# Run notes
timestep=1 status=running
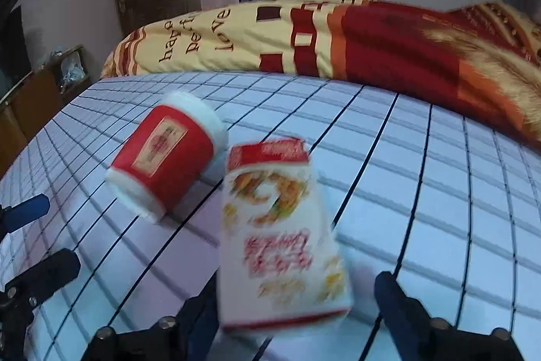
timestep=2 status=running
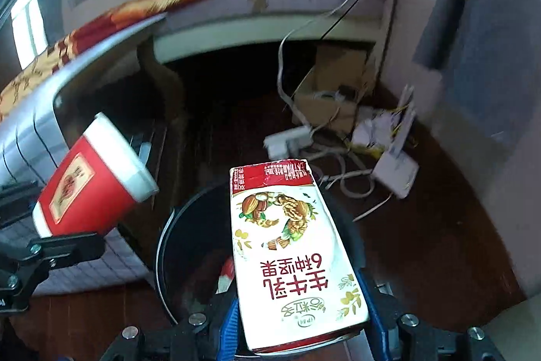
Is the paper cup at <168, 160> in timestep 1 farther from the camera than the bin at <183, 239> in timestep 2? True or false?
False
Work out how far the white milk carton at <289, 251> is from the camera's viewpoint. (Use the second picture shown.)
10.5 cm
